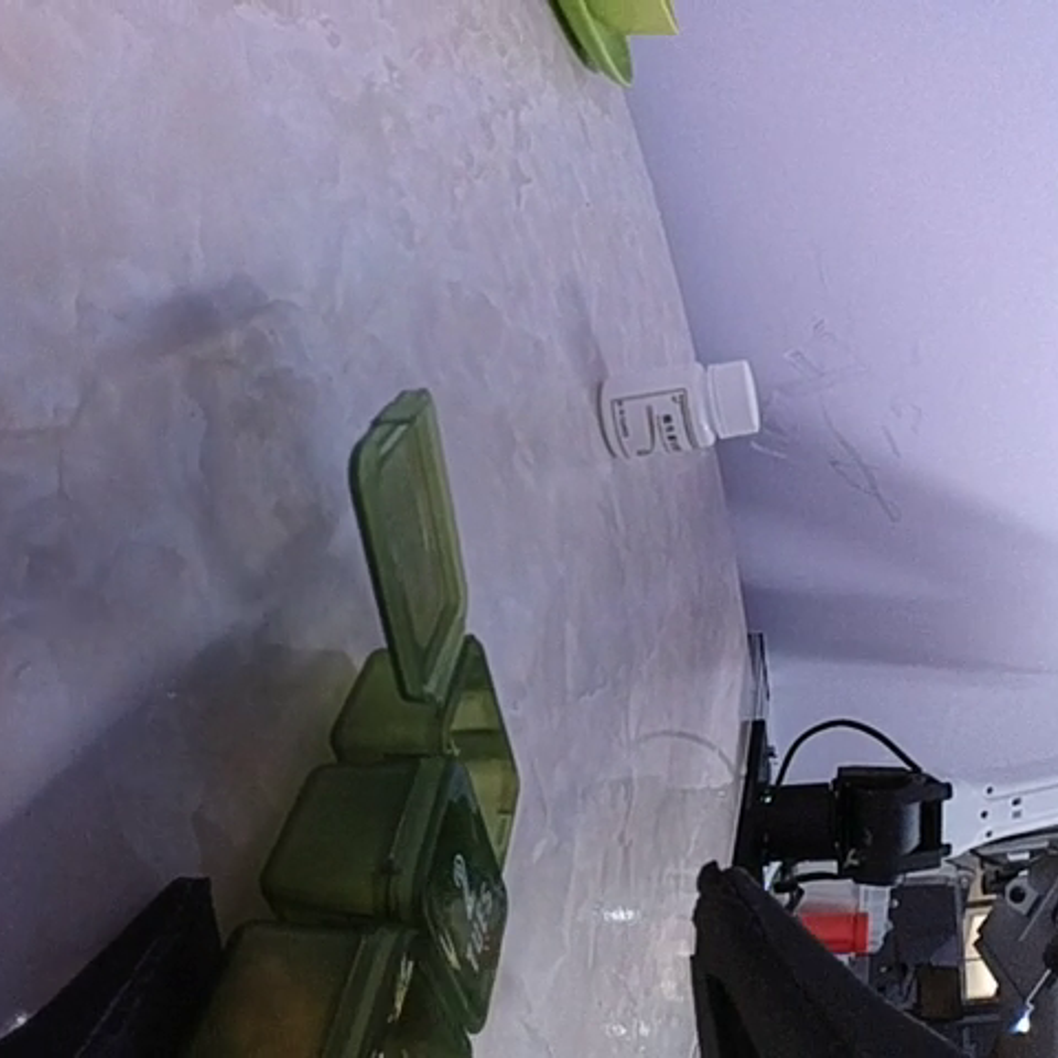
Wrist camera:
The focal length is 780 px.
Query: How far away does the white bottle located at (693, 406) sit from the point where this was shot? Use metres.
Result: 0.281
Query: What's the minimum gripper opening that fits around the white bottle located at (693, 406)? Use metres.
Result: 0.032
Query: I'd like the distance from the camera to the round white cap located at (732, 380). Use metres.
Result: 0.277
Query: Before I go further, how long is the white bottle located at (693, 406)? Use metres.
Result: 0.060
